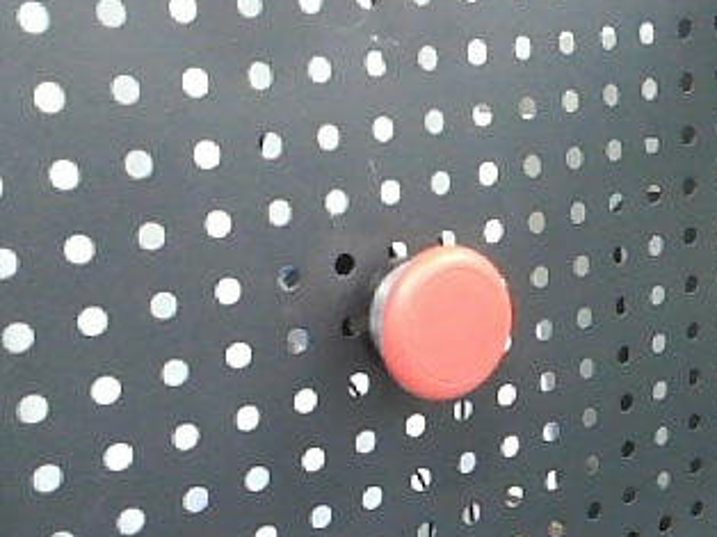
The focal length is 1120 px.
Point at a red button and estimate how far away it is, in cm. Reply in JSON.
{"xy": [444, 305], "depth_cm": 27.2}
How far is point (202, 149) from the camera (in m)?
0.261
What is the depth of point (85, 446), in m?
0.254
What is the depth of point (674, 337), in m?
0.364
